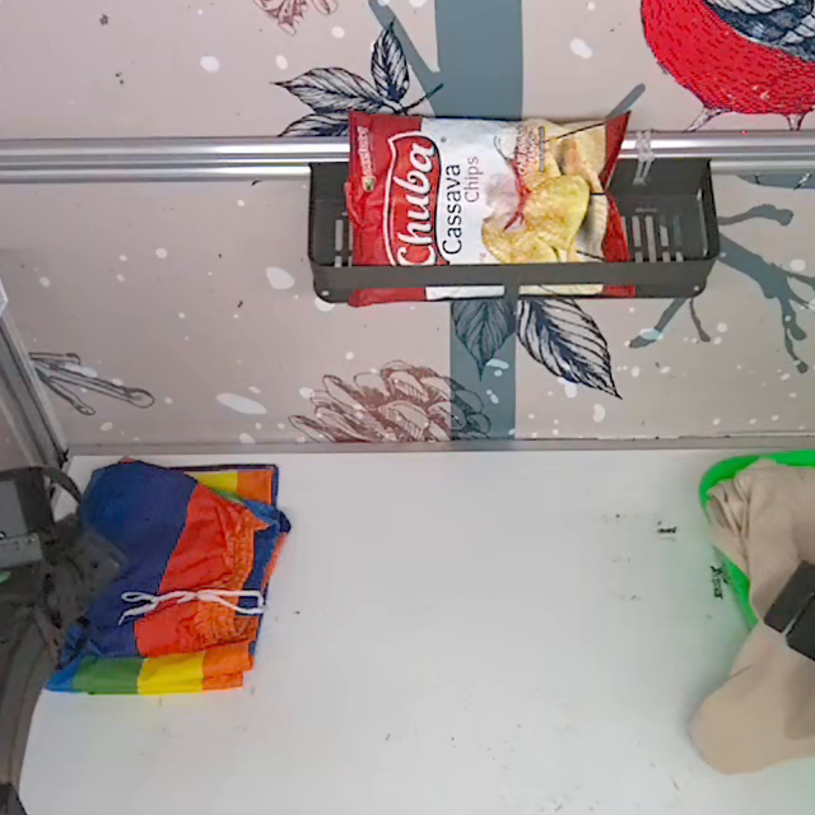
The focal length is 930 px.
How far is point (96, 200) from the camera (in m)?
1.037
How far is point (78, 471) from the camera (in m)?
1.236
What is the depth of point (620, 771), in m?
0.936
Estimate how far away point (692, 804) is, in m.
0.921
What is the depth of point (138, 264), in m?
1.092
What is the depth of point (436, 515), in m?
1.158
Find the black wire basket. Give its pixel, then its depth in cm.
(674, 228), 97.2 cm
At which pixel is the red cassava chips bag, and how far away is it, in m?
(422, 191), 0.910 m
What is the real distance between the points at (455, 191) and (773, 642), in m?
0.520
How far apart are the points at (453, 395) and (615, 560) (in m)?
0.318
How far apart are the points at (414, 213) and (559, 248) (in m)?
0.147
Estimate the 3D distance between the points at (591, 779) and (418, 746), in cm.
18.0
